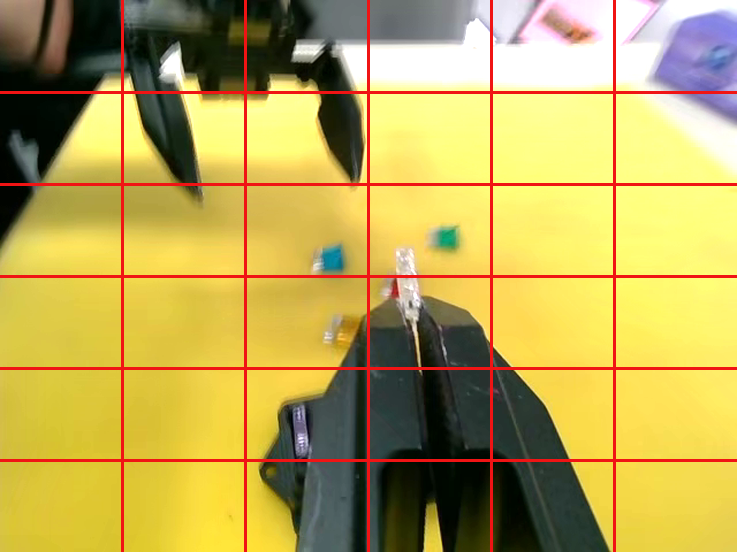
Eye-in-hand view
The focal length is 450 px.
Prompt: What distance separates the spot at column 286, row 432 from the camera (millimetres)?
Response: 175 mm

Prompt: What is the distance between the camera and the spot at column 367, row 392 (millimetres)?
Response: 63 mm

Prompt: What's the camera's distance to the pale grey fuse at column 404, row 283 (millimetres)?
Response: 98 mm

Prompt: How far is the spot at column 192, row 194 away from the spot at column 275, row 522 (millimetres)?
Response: 141 mm

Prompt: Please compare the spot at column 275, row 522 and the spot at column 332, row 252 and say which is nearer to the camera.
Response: the spot at column 275, row 522

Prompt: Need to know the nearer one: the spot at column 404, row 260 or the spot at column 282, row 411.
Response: the spot at column 404, row 260

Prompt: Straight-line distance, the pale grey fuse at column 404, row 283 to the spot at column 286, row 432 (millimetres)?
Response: 106 mm

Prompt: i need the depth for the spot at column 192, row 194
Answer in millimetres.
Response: 201 mm

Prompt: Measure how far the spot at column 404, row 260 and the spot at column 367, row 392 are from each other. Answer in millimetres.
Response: 49 mm

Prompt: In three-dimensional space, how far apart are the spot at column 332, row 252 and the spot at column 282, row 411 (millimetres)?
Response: 113 mm

